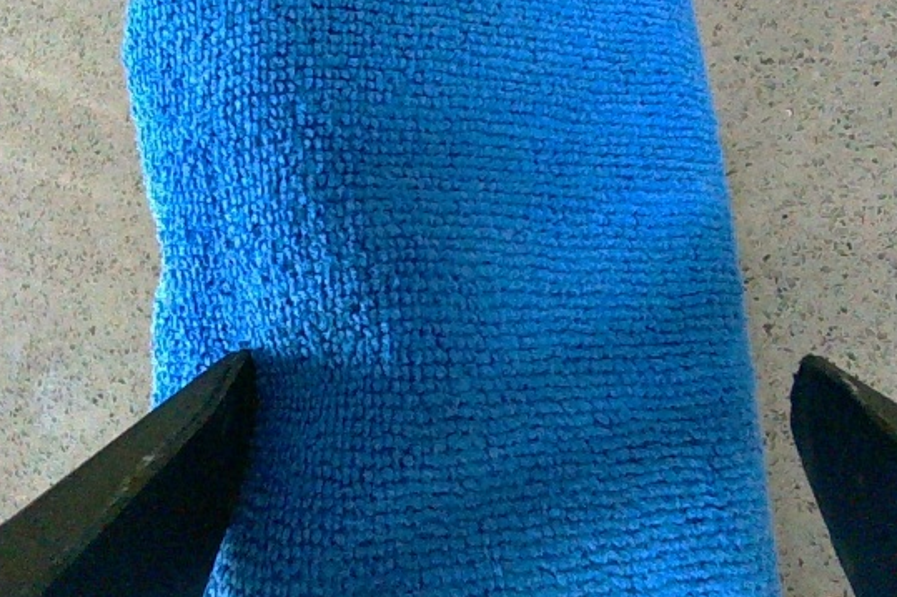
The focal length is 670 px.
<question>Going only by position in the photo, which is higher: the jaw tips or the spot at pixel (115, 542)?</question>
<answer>the jaw tips</answer>
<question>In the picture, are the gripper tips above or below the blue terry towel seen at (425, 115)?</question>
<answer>below</answer>
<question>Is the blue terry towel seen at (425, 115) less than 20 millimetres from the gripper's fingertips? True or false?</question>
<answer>false</answer>
